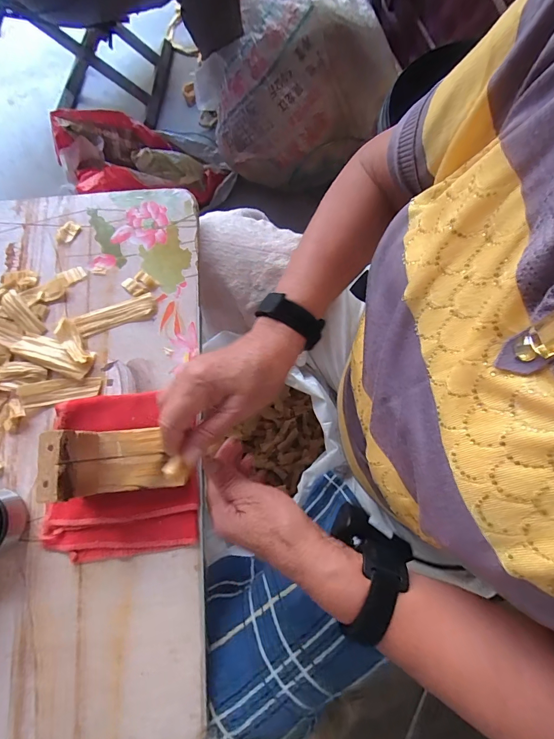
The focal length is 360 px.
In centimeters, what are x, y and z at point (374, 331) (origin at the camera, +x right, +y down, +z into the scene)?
(8.0, -3.2, 28.8)

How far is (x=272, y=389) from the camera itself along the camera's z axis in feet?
0.956

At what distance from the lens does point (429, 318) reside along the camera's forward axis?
23.3 centimetres

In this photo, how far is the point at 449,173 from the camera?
24.6cm

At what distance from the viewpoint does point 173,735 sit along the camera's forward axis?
0.353 meters

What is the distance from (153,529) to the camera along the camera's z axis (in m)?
0.380

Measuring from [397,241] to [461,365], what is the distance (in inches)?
4.72

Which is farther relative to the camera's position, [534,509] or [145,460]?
[145,460]

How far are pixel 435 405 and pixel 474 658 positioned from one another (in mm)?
171

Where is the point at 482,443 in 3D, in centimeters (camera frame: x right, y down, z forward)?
(11.3, 4.0, 19.5)

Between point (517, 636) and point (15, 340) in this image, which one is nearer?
point (517, 636)

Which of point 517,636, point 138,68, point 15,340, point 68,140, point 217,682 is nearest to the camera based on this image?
point 517,636

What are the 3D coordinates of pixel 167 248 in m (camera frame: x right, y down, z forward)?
(-0.138, -0.155, 0.450)

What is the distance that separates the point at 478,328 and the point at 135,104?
137.2 cm

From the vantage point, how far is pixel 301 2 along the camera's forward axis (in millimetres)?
759

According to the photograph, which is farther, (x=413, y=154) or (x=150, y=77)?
(x=150, y=77)

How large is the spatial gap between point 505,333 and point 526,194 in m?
0.073

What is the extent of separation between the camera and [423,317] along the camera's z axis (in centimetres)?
23.8

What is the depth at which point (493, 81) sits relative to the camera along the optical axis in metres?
0.198

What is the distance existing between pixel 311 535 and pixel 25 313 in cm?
41.0

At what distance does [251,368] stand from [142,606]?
0.907 feet

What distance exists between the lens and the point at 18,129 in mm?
1151

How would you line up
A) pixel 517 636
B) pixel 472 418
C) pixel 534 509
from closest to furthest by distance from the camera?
pixel 534 509, pixel 472 418, pixel 517 636
